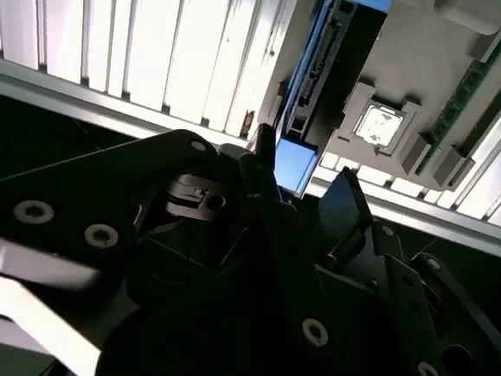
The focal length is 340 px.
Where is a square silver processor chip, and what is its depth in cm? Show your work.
Pixel: (379, 124)
Edges: (369, 142), (388, 108)
Size in the image = sqrt((388 - 369)^2 + (142 - 108)^2) = 39 px
Actual size ≈ 3.4 cm
Depth = focal length * actual size / size in the image = 340 * 3.4 / 39 = 29.6 cm
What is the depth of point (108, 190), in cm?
7.7
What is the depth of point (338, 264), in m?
0.120
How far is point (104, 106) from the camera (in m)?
0.339
